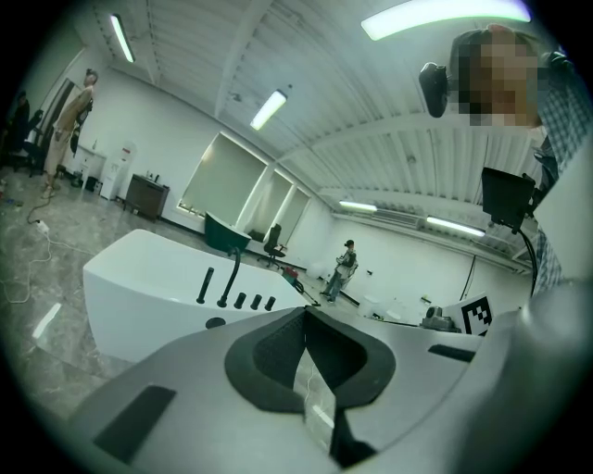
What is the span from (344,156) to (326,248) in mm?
3871

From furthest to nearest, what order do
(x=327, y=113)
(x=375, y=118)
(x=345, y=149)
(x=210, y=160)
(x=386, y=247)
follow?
(x=386, y=247) → (x=210, y=160) → (x=345, y=149) → (x=327, y=113) → (x=375, y=118)

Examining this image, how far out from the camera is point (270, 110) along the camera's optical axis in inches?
70.61

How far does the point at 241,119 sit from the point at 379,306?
6529 millimetres

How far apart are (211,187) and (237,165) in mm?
980

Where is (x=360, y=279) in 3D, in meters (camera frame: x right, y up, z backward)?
(2.056, -1.479, -4.468)

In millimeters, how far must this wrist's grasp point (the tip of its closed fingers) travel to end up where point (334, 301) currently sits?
3895

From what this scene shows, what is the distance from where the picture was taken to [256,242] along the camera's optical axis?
4.404 metres

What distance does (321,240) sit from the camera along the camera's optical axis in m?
5.936

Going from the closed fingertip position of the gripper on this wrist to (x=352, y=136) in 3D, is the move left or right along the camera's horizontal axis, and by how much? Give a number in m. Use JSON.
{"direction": "right", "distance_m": 0.822}

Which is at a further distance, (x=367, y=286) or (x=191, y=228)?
(x=367, y=286)

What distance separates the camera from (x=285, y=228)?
16.378 ft

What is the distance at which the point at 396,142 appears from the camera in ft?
5.532

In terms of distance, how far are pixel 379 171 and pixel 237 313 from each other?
336.7 cm

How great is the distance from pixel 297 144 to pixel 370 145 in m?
1.751

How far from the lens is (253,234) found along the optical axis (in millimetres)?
4343

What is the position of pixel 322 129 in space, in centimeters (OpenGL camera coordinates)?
(41.9, 201.9, -225.3)

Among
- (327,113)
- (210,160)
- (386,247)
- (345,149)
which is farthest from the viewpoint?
(386,247)

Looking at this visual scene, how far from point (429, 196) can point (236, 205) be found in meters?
4.883

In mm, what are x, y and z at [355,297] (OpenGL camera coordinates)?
(1853, -2099, -4361)

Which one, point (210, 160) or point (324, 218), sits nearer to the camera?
point (210, 160)

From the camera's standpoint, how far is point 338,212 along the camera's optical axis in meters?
5.926

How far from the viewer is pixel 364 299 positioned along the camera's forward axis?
3405 millimetres

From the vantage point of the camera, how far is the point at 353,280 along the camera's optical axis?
15.153 ft

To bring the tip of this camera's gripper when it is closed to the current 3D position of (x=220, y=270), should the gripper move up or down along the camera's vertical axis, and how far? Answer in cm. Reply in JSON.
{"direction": "down", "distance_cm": 26.8}

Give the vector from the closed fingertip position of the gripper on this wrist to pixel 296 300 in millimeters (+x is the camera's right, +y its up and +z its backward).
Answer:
(-55, -603, -1238)
